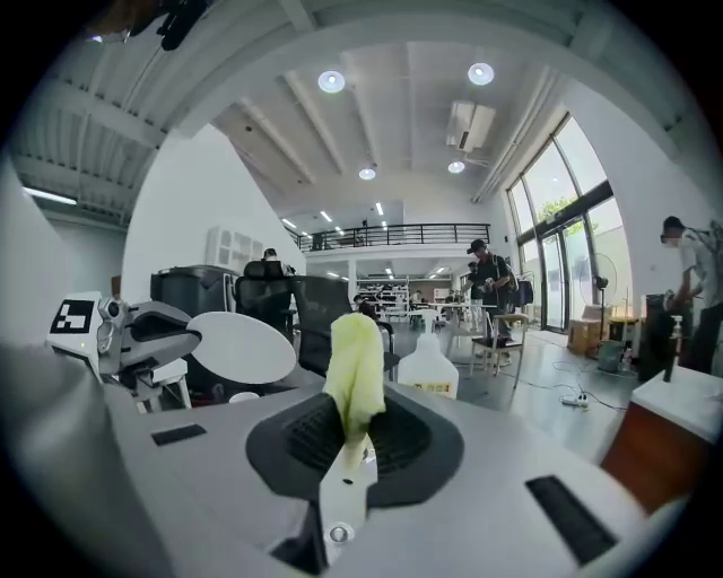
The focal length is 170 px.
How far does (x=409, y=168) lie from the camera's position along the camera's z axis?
208.71 inches

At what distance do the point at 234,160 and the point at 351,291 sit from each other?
492.0 cm

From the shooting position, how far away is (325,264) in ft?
21.23

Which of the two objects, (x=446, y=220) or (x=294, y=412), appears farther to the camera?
(x=446, y=220)

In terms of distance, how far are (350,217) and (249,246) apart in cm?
468.1

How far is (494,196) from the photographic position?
4412 millimetres

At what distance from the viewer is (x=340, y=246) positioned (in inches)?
250.53

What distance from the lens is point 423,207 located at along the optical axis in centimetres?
554.6

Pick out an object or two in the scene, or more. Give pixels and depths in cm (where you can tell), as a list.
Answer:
- plate (242, 346)
- cloth (355, 379): 8.7 cm

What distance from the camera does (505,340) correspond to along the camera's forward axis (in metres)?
1.16

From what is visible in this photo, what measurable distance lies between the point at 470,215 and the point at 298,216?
6.66 metres

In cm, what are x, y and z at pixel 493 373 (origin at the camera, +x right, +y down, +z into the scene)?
(143.2, 85.0, 148.2)

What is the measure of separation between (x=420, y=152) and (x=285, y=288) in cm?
617.7

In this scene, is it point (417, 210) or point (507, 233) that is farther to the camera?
point (417, 210)

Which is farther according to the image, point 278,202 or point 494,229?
point 278,202

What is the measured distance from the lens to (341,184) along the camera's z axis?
230.54 inches

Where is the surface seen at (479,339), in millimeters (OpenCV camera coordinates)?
(1133, 423, 1415)

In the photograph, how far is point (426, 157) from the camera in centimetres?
462.1
